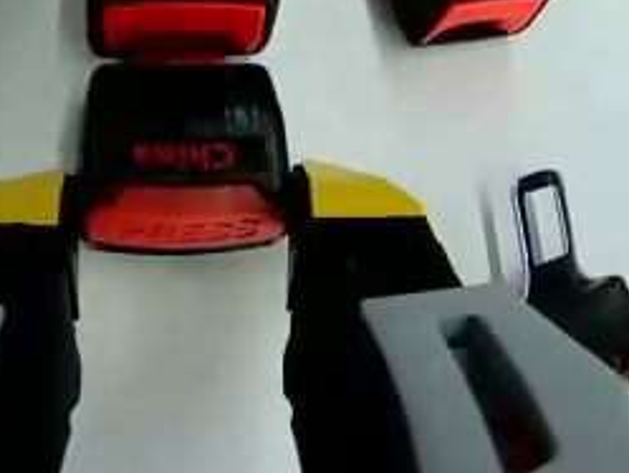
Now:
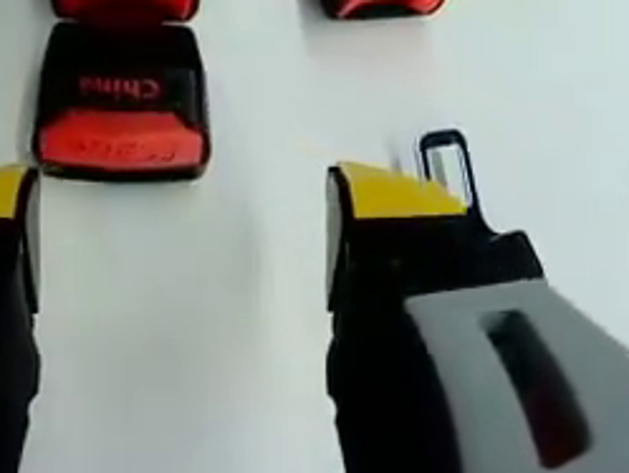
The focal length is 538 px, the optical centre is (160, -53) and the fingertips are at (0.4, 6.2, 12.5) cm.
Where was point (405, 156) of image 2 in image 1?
[499, 202]
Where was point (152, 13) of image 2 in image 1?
[215, 48]
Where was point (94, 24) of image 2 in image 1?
[144, 63]
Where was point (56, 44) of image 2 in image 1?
[99, 88]
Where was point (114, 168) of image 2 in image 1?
[185, 248]
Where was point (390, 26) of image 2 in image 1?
[474, 50]
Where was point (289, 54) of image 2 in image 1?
[365, 84]
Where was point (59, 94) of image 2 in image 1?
[109, 158]
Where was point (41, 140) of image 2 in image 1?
[92, 223]
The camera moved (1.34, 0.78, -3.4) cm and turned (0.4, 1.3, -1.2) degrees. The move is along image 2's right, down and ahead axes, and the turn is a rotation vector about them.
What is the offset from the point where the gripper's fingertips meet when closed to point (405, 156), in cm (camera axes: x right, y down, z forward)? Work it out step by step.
Same point in image 1: (499, 202)
Lens distortion: too large to triangulate
Depth ≈ 16.8 cm
Right of the camera ≈ 8.8 cm
Down from the camera ≈ 7.5 cm
Offset = (right, down, depth) - fingertips = (8.8, 7.5, 16.8) - (0.4, 6.2, 12.5) = (8.4, 1.3, 4.3) cm
Between the fingers? no
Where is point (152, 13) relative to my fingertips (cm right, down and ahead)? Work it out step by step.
Same point in image 1: (215, 48)
Lens distortion: small
Corrected for the turn = (215, 48) rotated by (-0.4, -1.3, 1.2) degrees = (201, 53)
Disparity in x = 201 - 152 = 49 px
Pixels from centre = 201 - 160 = 41 px
Depth = (focal length · move right - pixels from centre · move ahead) / disparity = (538 · 1.34 - 41 · (-3.4)) / 49 = (720.92 - (-139.4)) / 49 = 860.32 / 49 = 17.6 cm
Right of the camera = (x - centre x) · depth / focal length = (152 - 160) · 17.6 / 538 = -0.3 cm
Down from the camera = (y - centre y) · depth / focal length = (13 - (-53)) · 17.6 / 538 = 2.2 cm
Offset = (right, down, depth) - fingertips = (-0.3, 2.2, 17.6) - (0.4, 6.2, 12.5) = (-0.7, -4.0, 5.1) cm
Between the fingers? no
